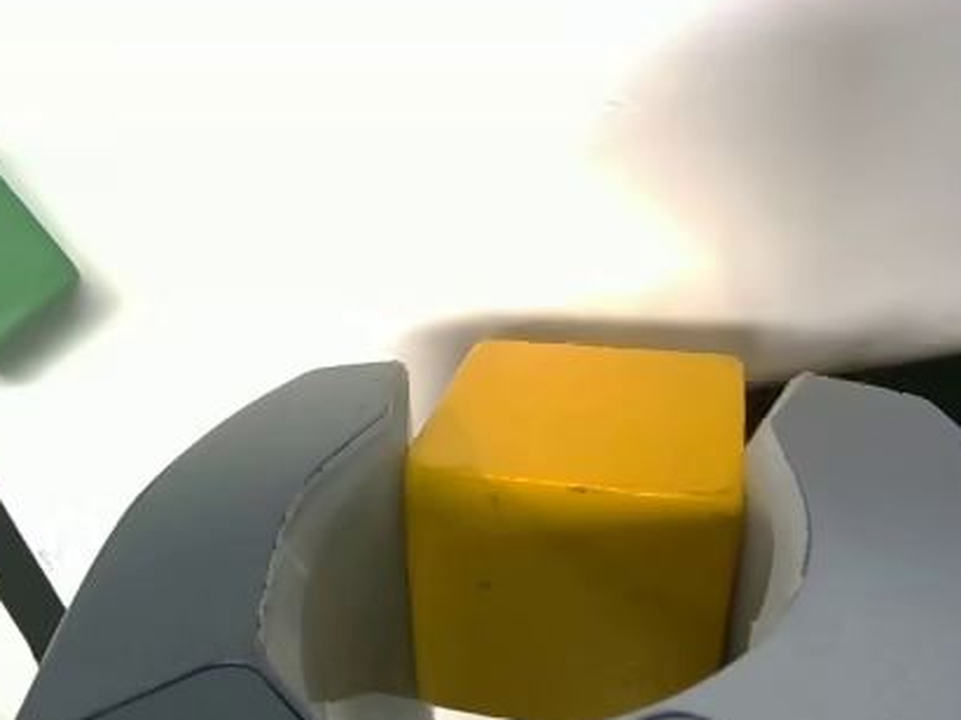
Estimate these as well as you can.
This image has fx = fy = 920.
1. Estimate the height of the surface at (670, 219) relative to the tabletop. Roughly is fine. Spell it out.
zero centimetres
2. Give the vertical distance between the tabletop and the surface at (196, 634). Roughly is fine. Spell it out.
ten centimetres
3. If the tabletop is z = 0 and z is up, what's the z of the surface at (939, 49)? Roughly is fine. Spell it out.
zero centimetres
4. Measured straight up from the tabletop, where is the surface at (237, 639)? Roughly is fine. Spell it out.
ten centimetres
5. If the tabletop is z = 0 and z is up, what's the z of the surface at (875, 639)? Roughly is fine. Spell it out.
nine centimetres
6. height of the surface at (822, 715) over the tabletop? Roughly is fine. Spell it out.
ten centimetres
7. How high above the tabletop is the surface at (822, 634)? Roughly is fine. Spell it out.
ten centimetres
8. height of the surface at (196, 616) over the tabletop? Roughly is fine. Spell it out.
ten centimetres
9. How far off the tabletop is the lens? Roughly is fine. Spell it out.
fifteen centimetres
